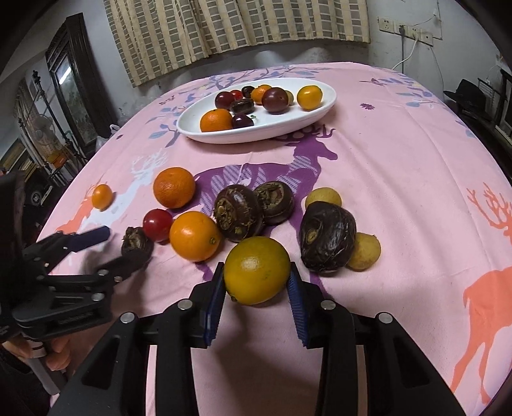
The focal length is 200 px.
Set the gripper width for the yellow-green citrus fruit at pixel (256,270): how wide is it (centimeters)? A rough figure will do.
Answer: About 4 centimeters
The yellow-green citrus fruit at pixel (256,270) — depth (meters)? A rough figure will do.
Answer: About 0.10 meters
